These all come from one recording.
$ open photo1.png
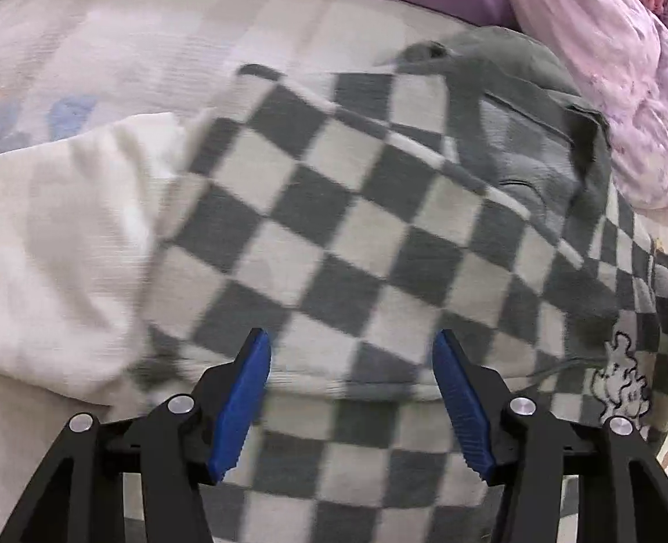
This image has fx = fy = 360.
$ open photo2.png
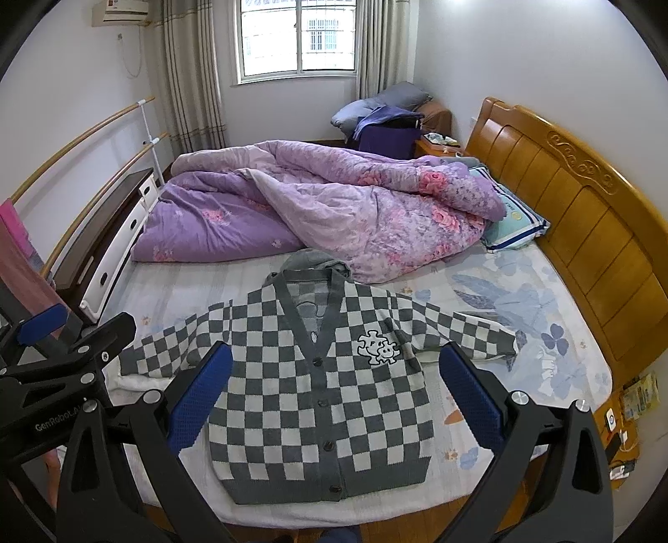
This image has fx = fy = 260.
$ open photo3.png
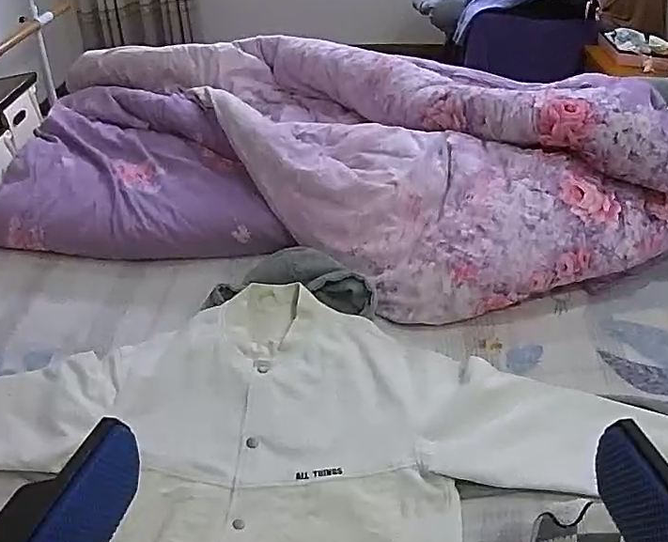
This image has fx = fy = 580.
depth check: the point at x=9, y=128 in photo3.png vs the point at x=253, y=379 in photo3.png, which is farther The more distant is the point at x=9, y=128 in photo3.png.
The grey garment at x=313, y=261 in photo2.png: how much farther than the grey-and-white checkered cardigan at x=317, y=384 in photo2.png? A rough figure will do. 26cm, approximately.
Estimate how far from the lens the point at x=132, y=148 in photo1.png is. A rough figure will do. I'd say 23cm.
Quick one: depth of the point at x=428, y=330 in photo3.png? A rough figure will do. Roughly 93cm from the viewpoint.
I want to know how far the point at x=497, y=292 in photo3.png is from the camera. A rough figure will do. I'd say 92cm.
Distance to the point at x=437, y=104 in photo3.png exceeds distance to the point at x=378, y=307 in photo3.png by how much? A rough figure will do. It's 22cm farther away.
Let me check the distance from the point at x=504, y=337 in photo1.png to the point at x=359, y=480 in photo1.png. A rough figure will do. Best guess: 15cm.
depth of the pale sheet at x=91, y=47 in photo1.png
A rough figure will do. Roughly 25cm.
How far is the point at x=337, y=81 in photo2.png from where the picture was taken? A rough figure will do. Looks like 242cm.
